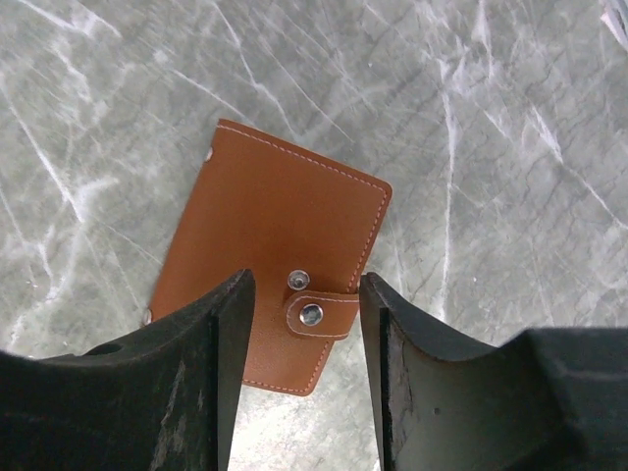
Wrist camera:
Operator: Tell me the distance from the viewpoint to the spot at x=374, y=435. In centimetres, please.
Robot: Close to 19.7 cm.
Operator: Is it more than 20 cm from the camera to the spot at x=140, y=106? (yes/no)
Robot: No.
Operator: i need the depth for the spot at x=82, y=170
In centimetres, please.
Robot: That's 16.2 cm.
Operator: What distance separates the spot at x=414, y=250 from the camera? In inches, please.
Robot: About 7.4 in.
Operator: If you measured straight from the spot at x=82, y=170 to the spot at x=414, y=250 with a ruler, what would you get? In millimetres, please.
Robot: ~153 mm
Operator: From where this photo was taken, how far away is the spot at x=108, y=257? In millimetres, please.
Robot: Depth: 168 mm.
